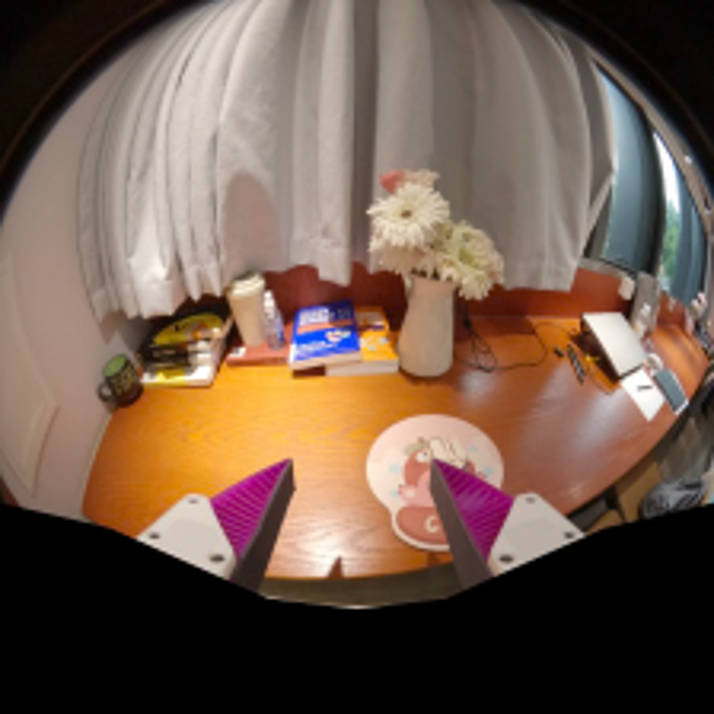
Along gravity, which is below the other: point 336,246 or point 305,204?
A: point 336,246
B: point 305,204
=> A
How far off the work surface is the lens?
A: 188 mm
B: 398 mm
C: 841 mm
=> B
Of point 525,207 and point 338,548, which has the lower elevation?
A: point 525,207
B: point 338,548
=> B
